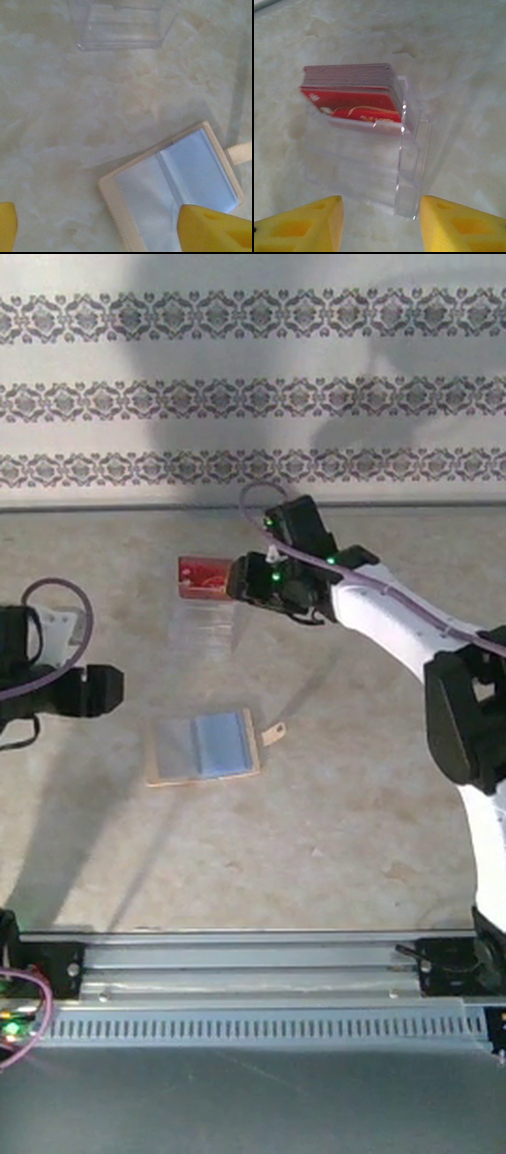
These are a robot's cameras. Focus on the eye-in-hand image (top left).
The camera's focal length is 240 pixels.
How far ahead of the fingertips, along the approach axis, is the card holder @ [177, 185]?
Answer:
0.124 metres
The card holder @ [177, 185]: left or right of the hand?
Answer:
Right
